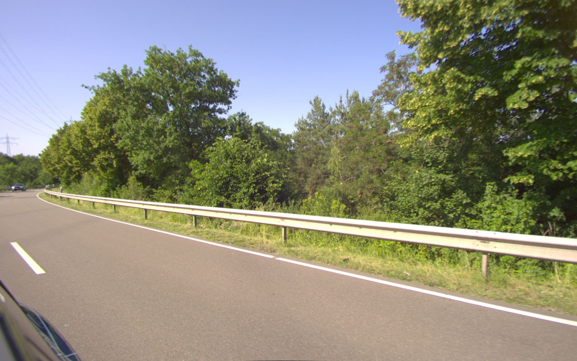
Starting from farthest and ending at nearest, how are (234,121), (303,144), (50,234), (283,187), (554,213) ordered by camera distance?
(303,144), (234,121), (283,187), (50,234), (554,213)

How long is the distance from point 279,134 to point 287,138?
3.29m

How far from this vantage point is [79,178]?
38786 mm

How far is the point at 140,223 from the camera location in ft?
37.6

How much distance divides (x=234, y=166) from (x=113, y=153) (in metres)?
15.1

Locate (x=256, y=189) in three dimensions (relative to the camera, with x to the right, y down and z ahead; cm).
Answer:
(-120, 40, 1303)

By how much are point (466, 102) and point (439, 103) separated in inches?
19.5

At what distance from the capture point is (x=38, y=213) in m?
16.6

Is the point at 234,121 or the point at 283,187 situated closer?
the point at 283,187

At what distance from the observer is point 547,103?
6826 mm

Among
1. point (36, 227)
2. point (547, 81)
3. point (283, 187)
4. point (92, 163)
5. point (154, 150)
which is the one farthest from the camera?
point (92, 163)

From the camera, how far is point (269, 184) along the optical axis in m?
12.9

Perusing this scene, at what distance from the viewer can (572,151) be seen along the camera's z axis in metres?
5.92

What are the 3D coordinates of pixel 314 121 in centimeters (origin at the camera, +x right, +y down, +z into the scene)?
(325, -603, 3228)

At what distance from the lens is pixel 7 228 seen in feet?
34.4

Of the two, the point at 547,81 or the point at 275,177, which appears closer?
the point at 547,81

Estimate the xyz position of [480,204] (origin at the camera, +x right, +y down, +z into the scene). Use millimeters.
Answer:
(4659, 581, 7127)

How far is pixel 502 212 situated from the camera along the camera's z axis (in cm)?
663

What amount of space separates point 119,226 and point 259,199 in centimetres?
547

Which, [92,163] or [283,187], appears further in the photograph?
[92,163]

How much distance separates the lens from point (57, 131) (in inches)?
1482

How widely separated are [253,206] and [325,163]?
1698cm

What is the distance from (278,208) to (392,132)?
6152 mm
